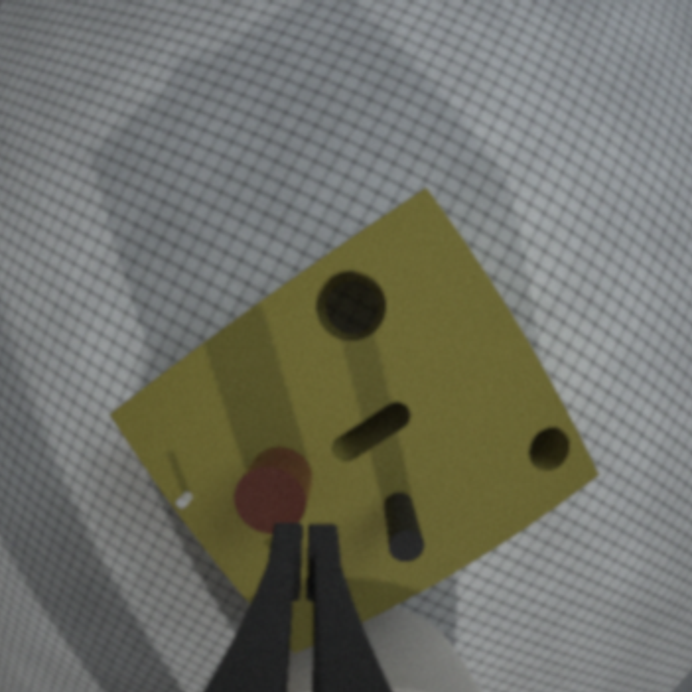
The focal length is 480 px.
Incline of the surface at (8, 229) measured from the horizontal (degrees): 0 deg
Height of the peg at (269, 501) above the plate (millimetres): 26 millimetres
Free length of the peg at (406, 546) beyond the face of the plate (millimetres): 36 millimetres
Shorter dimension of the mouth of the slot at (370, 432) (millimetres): 12 millimetres
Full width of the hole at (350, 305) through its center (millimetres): 27 millimetres
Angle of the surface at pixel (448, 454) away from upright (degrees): 90 deg
